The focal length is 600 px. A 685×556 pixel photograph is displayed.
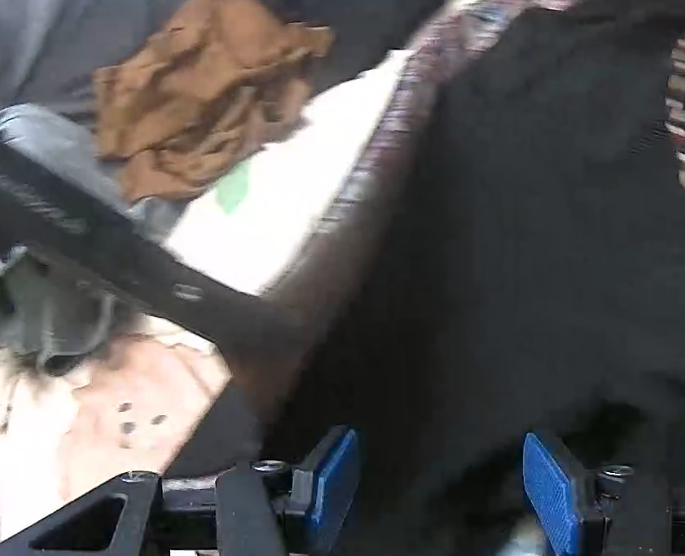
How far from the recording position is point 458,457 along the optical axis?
0.23 metres

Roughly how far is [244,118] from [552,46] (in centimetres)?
30.0

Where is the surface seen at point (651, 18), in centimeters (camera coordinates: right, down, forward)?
(19.8, -17.7, 33.7)

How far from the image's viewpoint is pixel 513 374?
243 millimetres

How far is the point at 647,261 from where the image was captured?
248mm

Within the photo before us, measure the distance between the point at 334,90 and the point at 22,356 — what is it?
425 millimetres

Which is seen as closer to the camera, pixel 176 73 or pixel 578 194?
pixel 578 194

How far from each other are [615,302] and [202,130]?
18.15 inches

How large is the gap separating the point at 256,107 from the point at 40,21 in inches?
13.30

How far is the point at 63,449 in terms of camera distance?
450mm

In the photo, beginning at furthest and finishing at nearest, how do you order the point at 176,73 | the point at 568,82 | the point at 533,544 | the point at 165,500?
the point at 176,73, the point at 568,82, the point at 533,544, the point at 165,500

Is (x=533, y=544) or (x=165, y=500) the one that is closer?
(x=165, y=500)

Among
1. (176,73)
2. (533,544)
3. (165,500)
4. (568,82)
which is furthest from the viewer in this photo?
(176,73)

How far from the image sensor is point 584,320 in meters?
0.25

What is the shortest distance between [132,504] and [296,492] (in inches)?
1.03

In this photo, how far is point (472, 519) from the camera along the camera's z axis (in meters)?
0.23

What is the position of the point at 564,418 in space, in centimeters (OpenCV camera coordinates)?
(8.6, 5.6, 22.0)

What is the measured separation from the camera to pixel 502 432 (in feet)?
0.75

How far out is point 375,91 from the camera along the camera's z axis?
1.605ft

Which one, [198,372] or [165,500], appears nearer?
[165,500]

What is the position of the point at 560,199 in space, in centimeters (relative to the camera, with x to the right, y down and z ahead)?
(11.0, -4.1, 29.2)

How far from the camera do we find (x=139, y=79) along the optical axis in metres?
0.61

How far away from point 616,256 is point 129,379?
37.0cm
